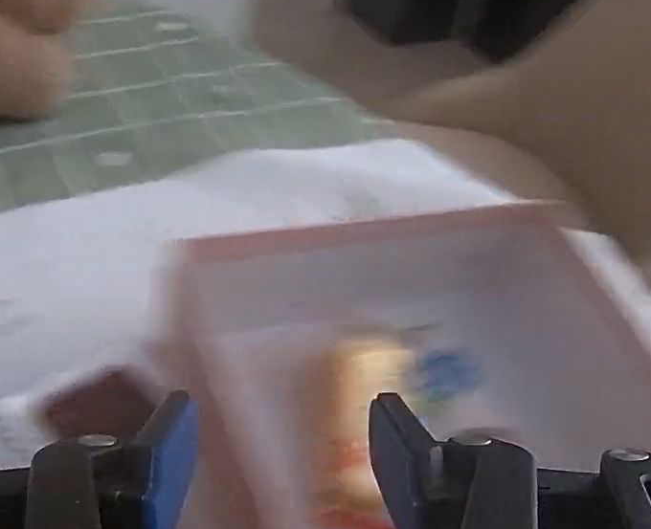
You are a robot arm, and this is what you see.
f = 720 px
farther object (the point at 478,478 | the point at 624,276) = the point at 624,276
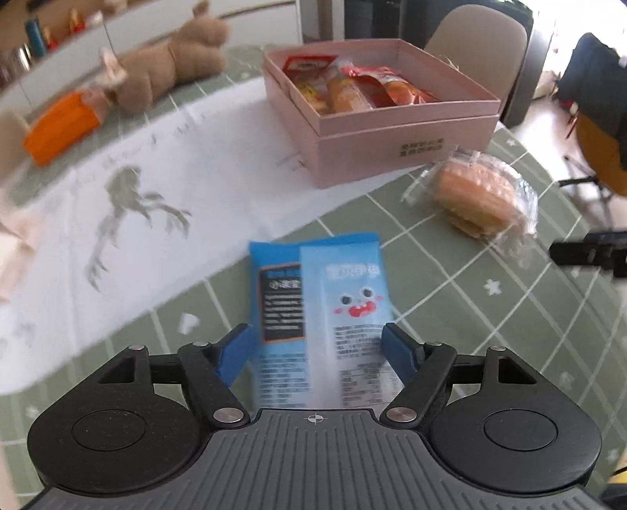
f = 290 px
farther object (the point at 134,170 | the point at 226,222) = the point at 134,170
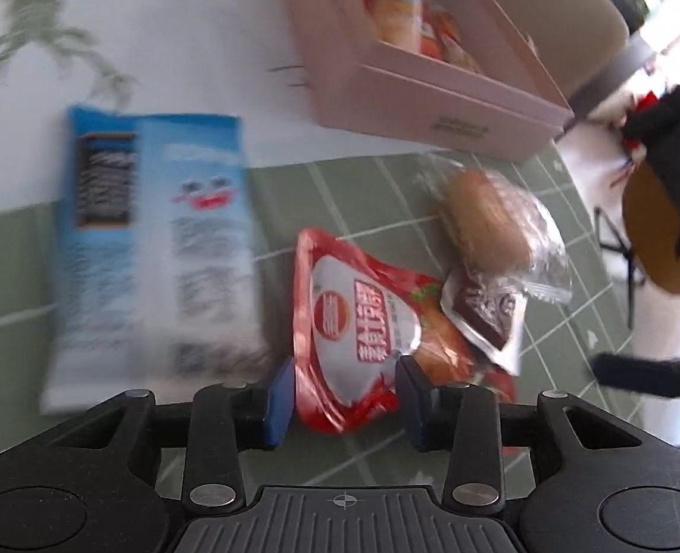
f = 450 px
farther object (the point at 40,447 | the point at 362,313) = the point at 362,313
